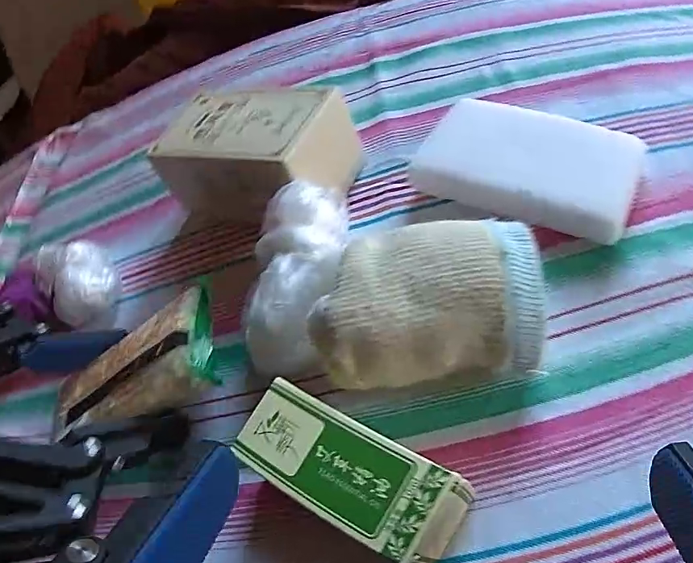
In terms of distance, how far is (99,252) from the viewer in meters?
0.26

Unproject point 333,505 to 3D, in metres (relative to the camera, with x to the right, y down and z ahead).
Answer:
(-0.006, 0.064, 0.133)

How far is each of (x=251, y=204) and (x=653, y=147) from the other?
0.652ft

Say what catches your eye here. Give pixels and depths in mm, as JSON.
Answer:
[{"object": "green box", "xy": [357, 472], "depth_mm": 136}]

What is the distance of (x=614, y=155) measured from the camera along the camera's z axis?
184 millimetres

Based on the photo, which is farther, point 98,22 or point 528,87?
point 98,22

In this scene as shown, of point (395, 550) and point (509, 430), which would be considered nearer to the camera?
point (395, 550)

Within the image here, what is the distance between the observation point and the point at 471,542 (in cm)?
14.0

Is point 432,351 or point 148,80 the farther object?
point 148,80

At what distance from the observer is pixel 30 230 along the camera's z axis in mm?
352

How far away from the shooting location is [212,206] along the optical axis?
0.846ft

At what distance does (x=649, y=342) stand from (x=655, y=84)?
164 mm

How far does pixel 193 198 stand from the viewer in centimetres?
25.9

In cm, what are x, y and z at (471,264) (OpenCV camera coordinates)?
(3.9, -0.5, 15.1)

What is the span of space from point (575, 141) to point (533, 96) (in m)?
0.06

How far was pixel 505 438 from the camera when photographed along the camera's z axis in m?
0.15

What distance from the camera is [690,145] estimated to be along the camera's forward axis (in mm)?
195

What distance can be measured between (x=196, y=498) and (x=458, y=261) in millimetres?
103
